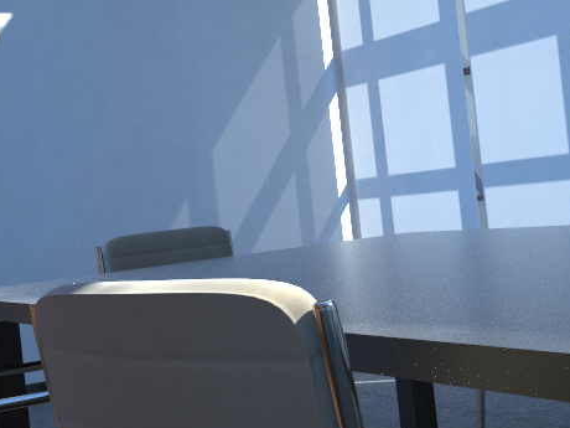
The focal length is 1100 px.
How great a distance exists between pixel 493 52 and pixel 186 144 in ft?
6.55

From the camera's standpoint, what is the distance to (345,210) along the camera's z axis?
24.5 ft

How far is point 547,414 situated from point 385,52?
10.2ft

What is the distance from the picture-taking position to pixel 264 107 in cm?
718

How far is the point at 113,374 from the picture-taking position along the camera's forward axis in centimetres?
124

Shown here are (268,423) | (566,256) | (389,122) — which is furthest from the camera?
(389,122)

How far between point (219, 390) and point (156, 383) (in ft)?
0.33

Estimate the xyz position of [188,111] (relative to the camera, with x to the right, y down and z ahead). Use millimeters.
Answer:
(-604, -648, 6900)

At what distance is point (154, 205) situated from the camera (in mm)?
6753

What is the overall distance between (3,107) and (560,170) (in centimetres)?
314

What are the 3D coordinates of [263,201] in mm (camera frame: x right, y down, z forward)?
(-141, -82, 7146)

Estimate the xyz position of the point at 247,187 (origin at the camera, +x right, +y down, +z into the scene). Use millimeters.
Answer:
(-244, -169, 7088)

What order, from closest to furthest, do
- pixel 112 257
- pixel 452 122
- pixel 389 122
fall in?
pixel 112 257, pixel 452 122, pixel 389 122

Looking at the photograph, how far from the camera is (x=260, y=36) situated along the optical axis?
23.6 feet

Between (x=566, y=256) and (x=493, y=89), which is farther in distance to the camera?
(x=493, y=89)

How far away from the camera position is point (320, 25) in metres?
7.43

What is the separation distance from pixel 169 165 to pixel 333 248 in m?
3.29

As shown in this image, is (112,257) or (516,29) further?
(516,29)

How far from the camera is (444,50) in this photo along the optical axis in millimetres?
6474

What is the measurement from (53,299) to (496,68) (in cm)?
509

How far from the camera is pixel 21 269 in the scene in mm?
6318

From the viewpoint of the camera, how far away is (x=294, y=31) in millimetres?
7321
